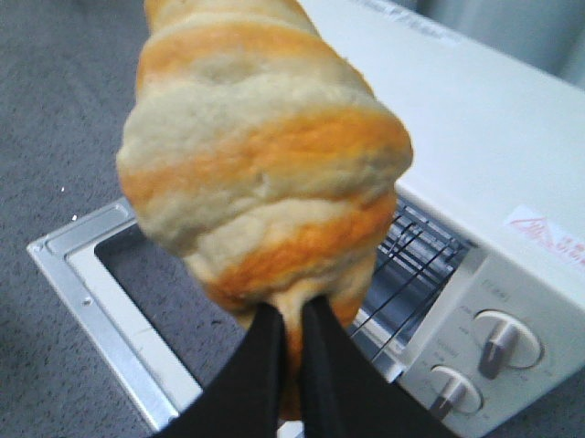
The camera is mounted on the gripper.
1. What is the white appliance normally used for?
It is normally used for toasting, baking or heating food.
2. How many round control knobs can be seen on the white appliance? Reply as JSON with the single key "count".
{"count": 2}
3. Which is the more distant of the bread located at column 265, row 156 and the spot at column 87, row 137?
the spot at column 87, row 137
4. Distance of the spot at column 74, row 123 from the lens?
557 mm
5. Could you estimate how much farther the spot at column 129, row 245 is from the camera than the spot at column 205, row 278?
316 mm
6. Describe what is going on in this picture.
A dark gripper is holding a puffy bread-like item with cream and orange-brown bands close to the camera. Behind it is a white toaster oven with its door open, standing on a dark speckled surface.
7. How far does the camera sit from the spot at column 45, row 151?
517 mm
